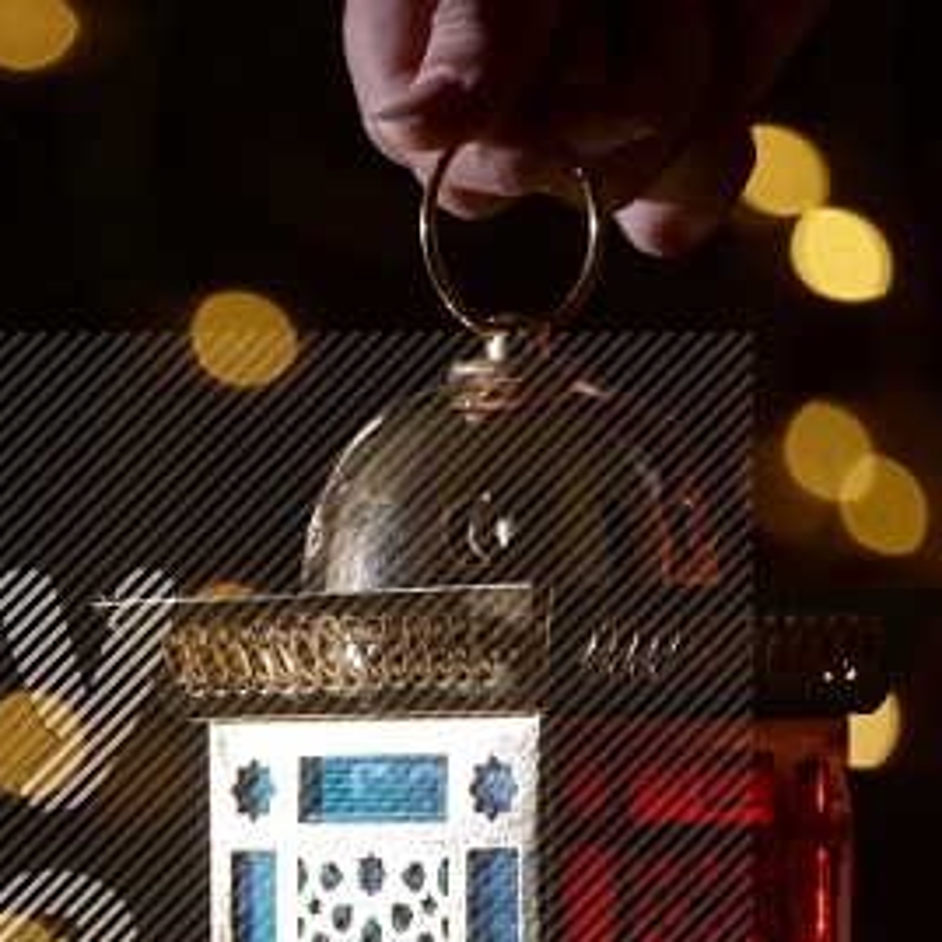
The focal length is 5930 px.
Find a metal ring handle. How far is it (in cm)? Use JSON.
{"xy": [513, 316], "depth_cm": 117.1}
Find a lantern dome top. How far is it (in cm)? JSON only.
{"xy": [513, 488], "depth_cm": 114.8}
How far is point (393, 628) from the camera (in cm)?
113.1
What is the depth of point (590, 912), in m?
1.131
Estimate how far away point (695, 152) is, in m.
1.137
